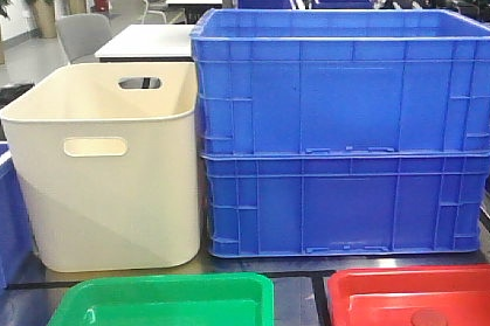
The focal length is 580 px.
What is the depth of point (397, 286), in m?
0.78
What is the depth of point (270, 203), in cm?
83.6
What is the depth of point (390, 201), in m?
0.84
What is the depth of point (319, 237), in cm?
86.4
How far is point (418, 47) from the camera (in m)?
0.76
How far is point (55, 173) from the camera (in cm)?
75.8
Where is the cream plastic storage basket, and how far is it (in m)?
(107, 163), 0.753 m
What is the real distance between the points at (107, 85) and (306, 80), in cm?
48.0
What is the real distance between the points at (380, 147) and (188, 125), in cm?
26.4
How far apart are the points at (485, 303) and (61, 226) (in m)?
0.59
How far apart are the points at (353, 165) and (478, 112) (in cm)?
18.8
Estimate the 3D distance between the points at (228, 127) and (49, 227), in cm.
28.6
